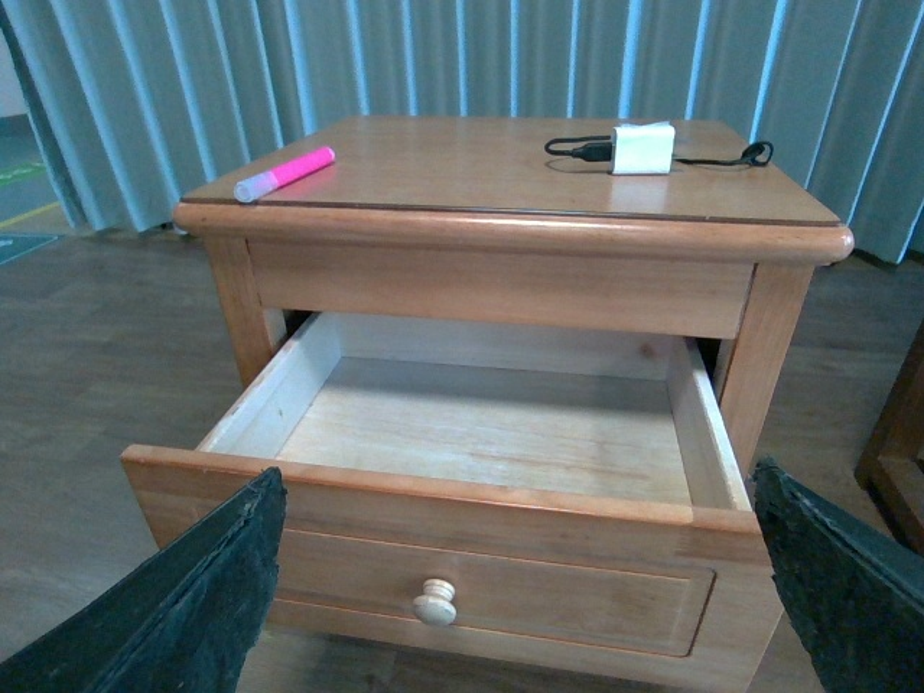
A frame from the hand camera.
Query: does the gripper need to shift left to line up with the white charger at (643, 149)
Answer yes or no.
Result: No.
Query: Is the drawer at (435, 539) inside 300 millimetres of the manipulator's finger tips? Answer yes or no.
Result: Yes.
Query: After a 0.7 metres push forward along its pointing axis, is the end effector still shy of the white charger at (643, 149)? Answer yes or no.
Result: No.
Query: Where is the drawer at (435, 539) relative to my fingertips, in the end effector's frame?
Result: 24 millimetres to the left, 175 millimetres down, 144 millimetres forward.
